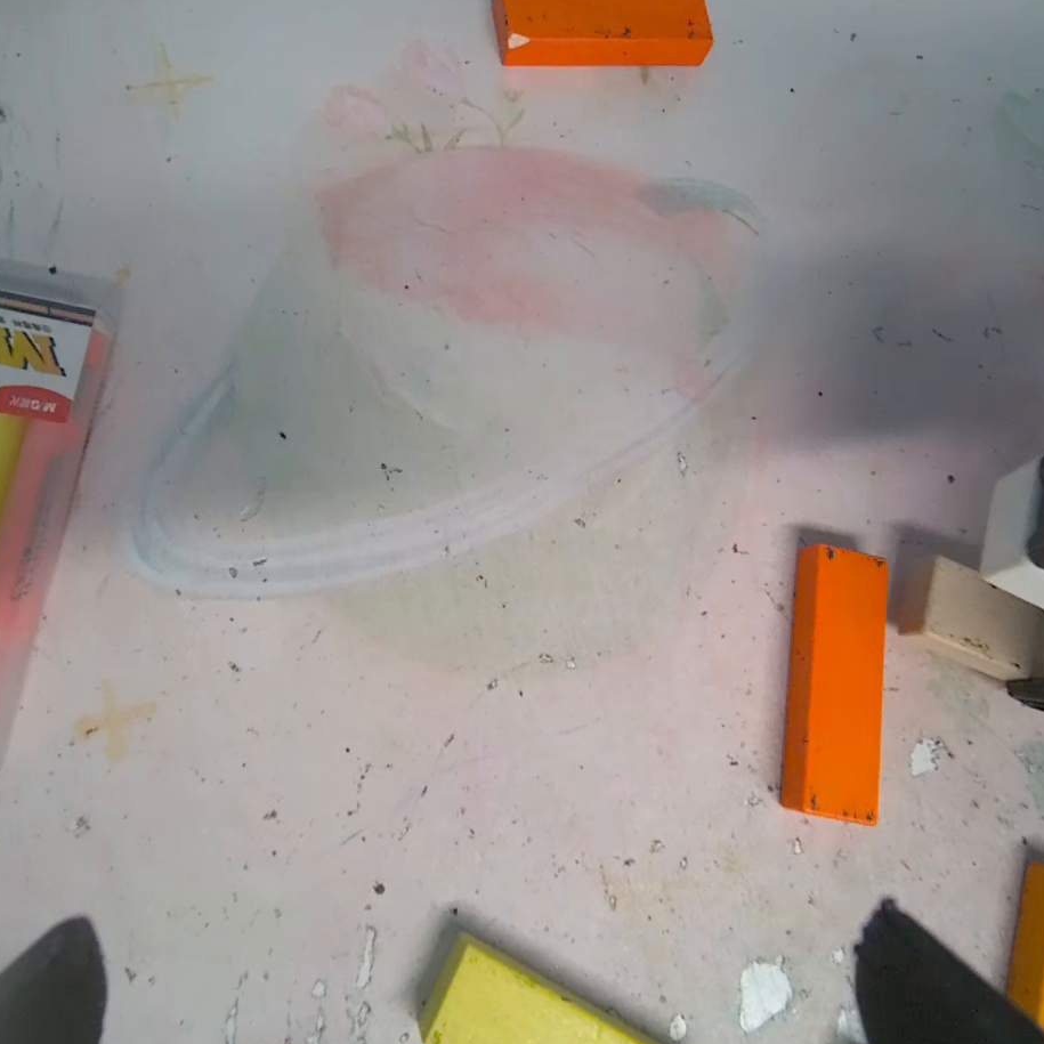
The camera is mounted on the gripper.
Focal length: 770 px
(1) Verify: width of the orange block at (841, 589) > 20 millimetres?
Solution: yep
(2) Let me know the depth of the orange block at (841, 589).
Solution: approx. 27.8 centimetres
